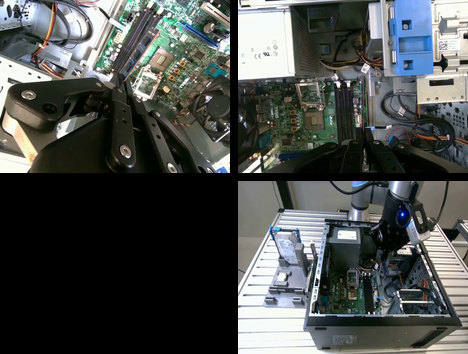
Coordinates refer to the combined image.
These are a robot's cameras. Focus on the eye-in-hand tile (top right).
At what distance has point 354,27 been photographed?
0.28 metres

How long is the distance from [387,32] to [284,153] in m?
0.33

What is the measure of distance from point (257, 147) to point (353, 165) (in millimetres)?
266

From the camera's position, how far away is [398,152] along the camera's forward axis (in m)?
0.10

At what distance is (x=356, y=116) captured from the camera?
0.31 metres

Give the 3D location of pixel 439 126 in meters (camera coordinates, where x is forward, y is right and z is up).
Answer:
(0.282, 0.173, -0.078)

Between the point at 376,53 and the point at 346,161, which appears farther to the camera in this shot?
the point at 376,53

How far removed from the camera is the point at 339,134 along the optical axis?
1.029 ft

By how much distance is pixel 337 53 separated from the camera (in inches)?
12.42

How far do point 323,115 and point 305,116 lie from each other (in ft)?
0.13

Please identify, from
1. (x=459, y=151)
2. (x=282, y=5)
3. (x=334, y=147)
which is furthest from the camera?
(x=459, y=151)

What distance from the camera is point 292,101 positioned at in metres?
0.31

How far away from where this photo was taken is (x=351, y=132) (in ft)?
1.03

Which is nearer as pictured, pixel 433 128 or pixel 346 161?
pixel 346 161

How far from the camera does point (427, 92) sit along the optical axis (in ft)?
0.55

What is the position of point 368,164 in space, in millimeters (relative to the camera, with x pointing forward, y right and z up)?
(116, 12, -63)

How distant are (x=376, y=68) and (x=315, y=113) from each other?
164 mm

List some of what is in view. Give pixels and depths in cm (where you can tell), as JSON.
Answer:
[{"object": "blue drive bracket", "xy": [410, 40], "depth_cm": 15.9}, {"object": "ram", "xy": [363, 103]}, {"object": "processor socket", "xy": [314, 120], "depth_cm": 31.6}]
